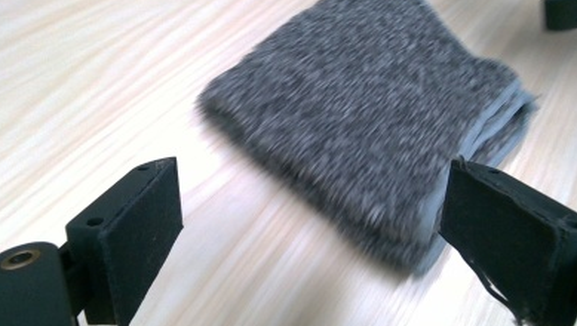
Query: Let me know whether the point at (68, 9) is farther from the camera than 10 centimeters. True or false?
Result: true
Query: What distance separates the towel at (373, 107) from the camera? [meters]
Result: about 0.166 meters
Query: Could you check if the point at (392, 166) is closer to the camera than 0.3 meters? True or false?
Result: true
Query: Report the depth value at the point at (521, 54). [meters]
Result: about 0.238 meters
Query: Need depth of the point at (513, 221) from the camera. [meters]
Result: about 0.073 meters
